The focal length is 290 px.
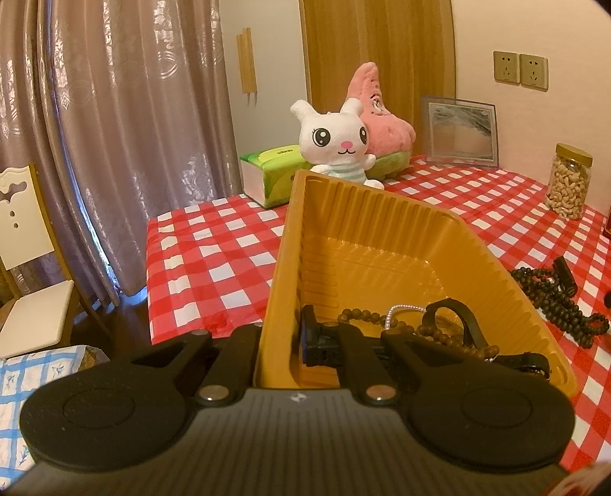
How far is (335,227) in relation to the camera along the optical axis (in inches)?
12.52

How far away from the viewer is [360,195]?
12.05 inches

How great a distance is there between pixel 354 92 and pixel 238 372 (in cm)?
56.4

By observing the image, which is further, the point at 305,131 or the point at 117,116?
the point at 117,116

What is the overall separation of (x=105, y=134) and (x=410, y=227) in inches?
50.74

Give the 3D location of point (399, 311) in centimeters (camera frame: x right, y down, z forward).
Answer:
(9.0, 6.3, 23.7)

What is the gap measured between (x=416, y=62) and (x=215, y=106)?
3.014ft

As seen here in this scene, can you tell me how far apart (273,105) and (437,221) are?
0.574 metres

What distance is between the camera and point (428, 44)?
1.854 feet

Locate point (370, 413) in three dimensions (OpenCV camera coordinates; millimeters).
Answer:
(16, 38, 53)

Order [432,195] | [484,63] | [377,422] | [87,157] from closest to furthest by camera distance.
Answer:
[377,422] < [432,195] < [484,63] < [87,157]

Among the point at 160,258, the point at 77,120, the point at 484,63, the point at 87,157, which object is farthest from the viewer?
the point at 87,157

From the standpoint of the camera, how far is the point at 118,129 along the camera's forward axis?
1014 mm

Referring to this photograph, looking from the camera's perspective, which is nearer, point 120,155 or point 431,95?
point 431,95

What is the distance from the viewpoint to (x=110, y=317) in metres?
1.251

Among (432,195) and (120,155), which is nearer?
(432,195)

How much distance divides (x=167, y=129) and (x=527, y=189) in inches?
53.66

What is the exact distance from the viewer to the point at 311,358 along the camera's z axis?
0.102 m

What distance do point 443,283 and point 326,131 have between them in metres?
0.271

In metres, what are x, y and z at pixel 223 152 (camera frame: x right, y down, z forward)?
(-0.354, -0.421, 1.273)

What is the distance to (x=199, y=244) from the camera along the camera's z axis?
0.389m

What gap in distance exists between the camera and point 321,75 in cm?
50.6

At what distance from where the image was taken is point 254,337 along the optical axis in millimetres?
92
